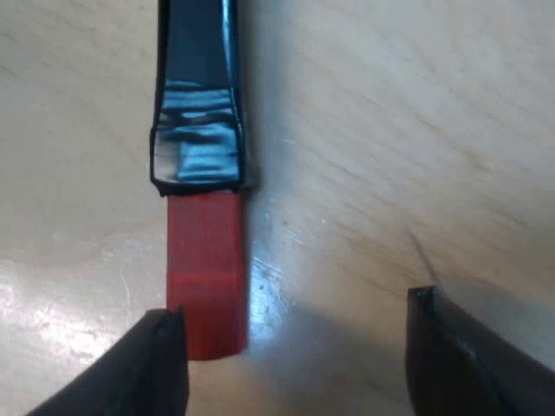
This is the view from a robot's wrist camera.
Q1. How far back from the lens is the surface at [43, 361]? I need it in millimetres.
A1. 167 mm

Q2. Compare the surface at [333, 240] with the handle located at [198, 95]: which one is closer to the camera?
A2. the handle located at [198, 95]

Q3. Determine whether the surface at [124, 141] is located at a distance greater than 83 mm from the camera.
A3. yep

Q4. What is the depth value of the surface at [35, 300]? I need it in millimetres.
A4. 169 mm

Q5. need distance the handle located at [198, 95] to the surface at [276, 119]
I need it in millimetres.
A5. 35 mm

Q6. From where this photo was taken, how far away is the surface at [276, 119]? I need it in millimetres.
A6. 174 mm

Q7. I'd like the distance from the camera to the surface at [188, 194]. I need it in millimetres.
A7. 150 mm

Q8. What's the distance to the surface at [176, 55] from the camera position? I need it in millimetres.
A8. 145 mm

